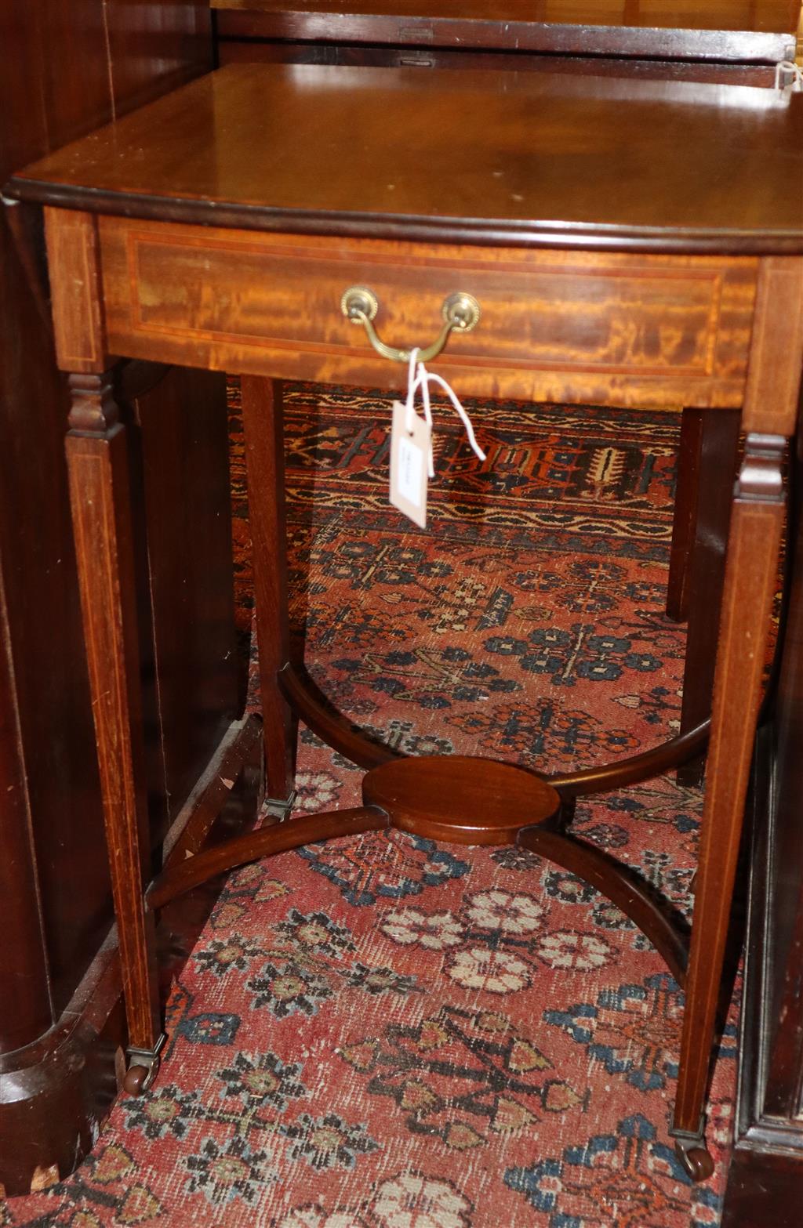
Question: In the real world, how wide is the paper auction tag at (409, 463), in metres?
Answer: approx. 0.027 metres

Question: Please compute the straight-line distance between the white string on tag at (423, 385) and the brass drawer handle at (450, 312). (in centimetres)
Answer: approx. 5.4 centimetres

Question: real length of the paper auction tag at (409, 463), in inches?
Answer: approx. 3.4 inches

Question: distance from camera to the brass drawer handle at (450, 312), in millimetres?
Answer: approx. 1404 millimetres

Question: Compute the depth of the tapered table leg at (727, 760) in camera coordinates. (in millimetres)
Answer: approx. 1511 millimetres

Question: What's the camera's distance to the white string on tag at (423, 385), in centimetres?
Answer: approx. 142.6 centimetres

